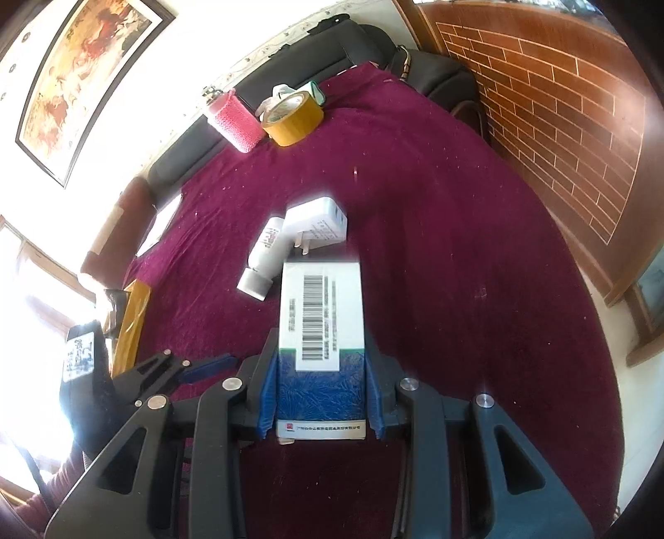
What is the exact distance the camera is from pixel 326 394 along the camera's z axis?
8.9cm

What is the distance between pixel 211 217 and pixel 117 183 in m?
2.064

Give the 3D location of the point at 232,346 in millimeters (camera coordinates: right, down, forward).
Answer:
(-88, 74, 237)

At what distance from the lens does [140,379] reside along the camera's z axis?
16.9cm

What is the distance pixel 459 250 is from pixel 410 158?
4.62 inches

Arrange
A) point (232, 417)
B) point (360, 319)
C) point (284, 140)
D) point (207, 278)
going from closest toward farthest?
1. point (232, 417)
2. point (360, 319)
3. point (207, 278)
4. point (284, 140)

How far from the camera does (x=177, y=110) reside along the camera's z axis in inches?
51.38

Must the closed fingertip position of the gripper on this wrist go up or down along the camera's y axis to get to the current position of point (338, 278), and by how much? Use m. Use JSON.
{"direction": "up", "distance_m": 0.034}

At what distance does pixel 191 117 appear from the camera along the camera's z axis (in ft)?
4.501

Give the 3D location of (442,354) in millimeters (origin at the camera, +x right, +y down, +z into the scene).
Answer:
(73, 49, 134)

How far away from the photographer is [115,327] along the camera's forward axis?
0.364 m

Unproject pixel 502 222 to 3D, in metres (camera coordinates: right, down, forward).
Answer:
(0.131, -0.036, 0.146)

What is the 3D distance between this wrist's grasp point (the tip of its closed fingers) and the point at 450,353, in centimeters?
7.7

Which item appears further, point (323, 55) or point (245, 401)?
point (323, 55)

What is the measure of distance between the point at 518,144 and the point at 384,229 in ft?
3.166

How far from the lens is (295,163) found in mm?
353

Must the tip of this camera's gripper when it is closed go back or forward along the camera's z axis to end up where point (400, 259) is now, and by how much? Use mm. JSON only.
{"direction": "forward", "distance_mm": 52}

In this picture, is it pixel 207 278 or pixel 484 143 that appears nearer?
pixel 484 143

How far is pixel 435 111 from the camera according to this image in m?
0.235

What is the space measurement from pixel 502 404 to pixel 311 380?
0.109 metres

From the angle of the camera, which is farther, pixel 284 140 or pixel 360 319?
pixel 284 140

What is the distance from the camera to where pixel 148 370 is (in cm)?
18.2

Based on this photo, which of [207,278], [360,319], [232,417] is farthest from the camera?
[207,278]

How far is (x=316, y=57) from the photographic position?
1.026 metres

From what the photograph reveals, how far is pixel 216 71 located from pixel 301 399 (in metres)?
1.825

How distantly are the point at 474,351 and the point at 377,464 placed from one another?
0.089m

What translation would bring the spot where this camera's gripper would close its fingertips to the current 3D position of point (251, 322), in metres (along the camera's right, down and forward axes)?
(-0.067, 0.012, 0.109)
